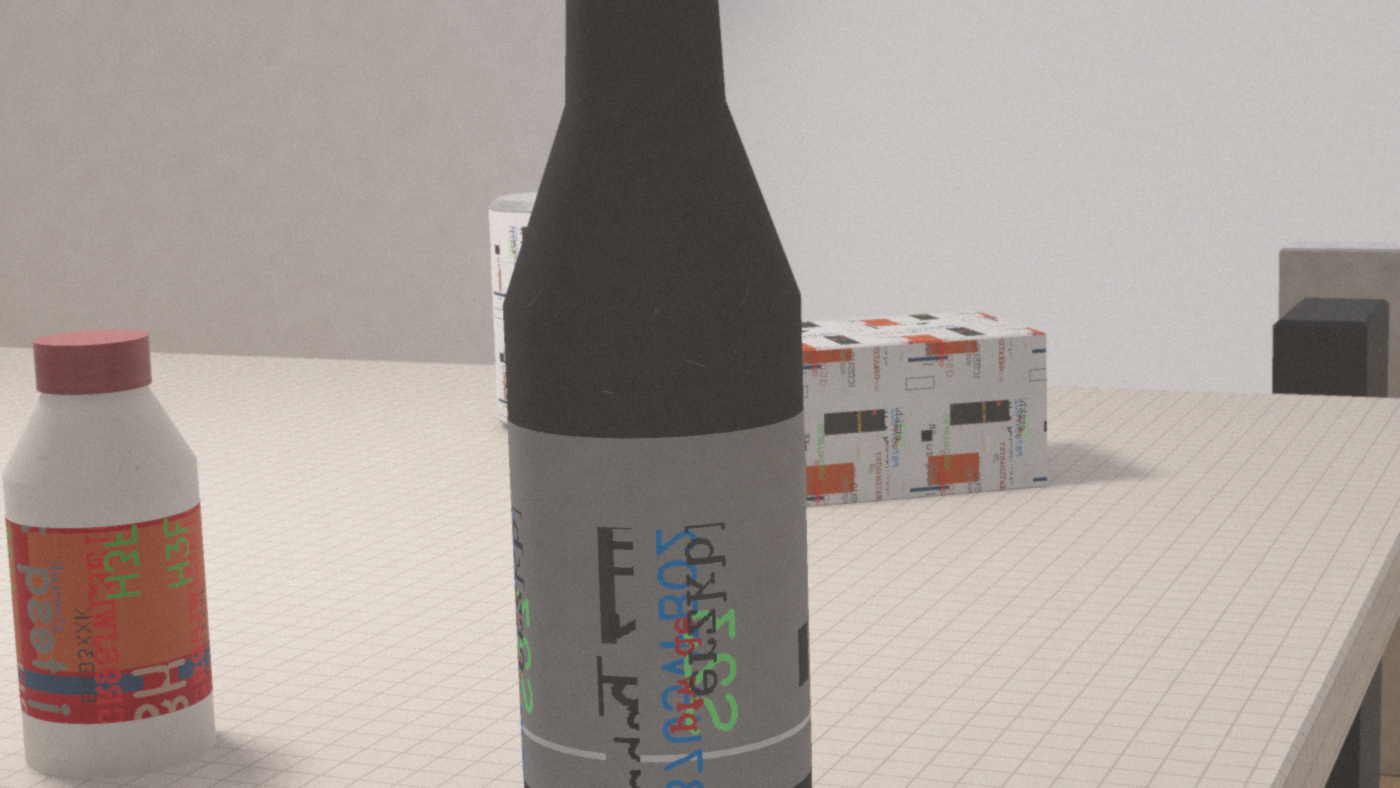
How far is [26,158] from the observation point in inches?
167.13

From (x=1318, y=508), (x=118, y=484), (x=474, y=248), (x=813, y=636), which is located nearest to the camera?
(x=118, y=484)

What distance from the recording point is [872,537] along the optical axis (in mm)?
848

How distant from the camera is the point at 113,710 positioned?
0.60 meters

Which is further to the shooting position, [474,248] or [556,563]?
[474,248]

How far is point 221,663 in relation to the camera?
2.318 feet

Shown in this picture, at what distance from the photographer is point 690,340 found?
1.416ft

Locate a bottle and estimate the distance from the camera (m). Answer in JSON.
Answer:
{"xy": [106, 567], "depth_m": 0.593}

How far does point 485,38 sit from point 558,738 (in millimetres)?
5038

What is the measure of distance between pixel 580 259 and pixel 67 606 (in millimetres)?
228

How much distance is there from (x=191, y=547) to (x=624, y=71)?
9.26 inches

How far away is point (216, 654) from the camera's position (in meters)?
0.72

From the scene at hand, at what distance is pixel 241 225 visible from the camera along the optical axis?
473.5cm

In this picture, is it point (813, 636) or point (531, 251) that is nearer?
point (531, 251)

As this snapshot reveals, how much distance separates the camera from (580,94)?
1.452ft

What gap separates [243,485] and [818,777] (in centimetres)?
45.7

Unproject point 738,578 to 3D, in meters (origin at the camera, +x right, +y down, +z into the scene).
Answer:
(0.007, 0.036, 0.442)

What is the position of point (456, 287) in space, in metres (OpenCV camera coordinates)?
(-0.571, -0.250, 5.352)
